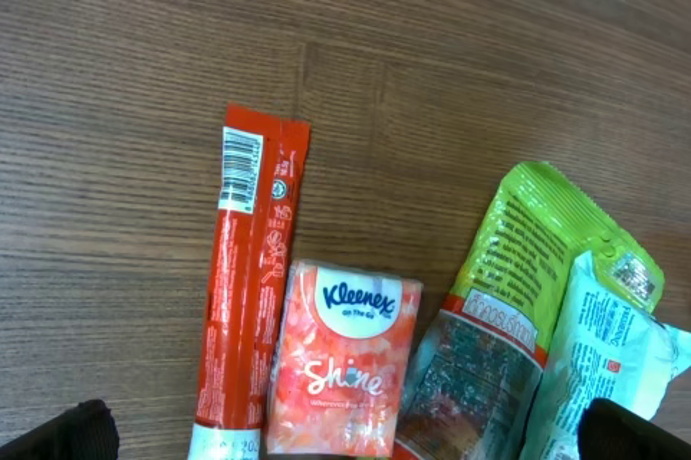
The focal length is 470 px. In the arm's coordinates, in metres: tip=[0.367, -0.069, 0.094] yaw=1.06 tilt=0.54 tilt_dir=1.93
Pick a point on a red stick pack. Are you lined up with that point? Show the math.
Red stick pack: pixel (265, 150)
Spot straight below the gripper: (262, 333)
Error right in the picture ≈ 0.003 m
Error up in the picture ≈ 0.073 m
Picture right, in the arm's axes = (cos(yaw), sin(yaw)) = (cos(1.06), sin(1.06)) = (0.489, 0.872)
Picture up, in the arm's axes = (-sin(yaw), cos(yaw)) = (-0.872, 0.489)
Move = error right · picture right + error up · picture up = 0.003 · (0.489, 0.872) + 0.073 · (-0.872, 0.489) = (-0.062, 0.038) m
Goal = tip + move = (0.367, -0.069) + (-0.062, 0.038) = (0.305, -0.031) m
Length of the move = √((-0.062)² + 0.038²) = 0.073 m
Lined up (within 0.02 m)? 0.073 ≥ 0.02, so no
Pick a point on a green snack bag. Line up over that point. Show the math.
Green snack bag: pixel (474, 368)
Spot straight below the gripper: (262, 333)
Error right in the picture ≈ 0.091 m
Error up in the picture ≈ -0.020 m
Picture right, in the arm's axes = (cos(yaw), sin(yaw)) = (cos(1.06), sin(1.06)) = (0.489, 0.872)
Picture up, in the arm's axes = (-sin(yaw), cos(yaw)) = (-0.872, 0.489)
Move = error right · picture right + error up · picture up = 0.091 · (0.489, 0.872) + (-0.020) · (-0.872, 0.489) = (0.062, 0.070) m
Goal = tip + move = (0.367, -0.069) + (0.062, 0.070) = (0.429, 0.001) m
Length of the move = √(0.062² + 0.070²) = 0.094 m
Lined up before moving (within 0.02 m)? 0.094 ≥ 0.02, so no
